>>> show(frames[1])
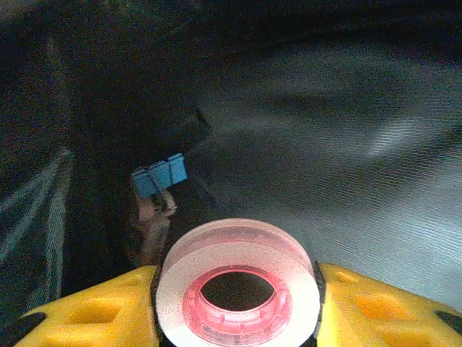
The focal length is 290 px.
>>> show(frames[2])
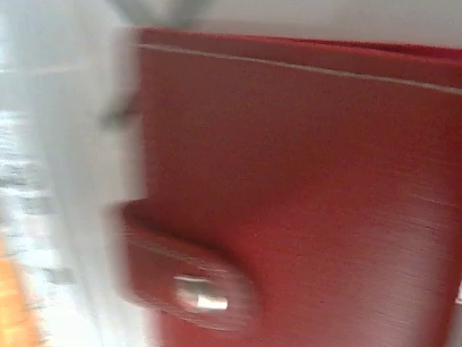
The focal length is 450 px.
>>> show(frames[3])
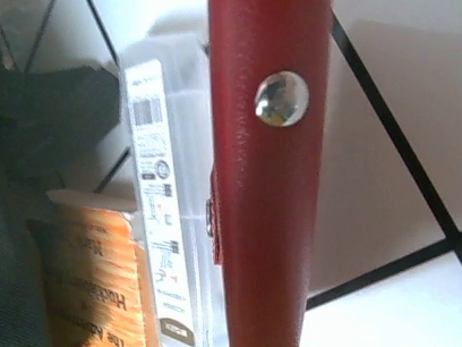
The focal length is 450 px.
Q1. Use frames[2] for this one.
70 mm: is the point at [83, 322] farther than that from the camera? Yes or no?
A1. Yes.

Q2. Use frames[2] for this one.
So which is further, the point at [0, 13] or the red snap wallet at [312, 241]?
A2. The point at [0, 13].

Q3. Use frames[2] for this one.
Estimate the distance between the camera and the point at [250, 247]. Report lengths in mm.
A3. Approximately 86 mm.

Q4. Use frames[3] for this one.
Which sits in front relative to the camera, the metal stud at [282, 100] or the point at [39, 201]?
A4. The metal stud at [282, 100].

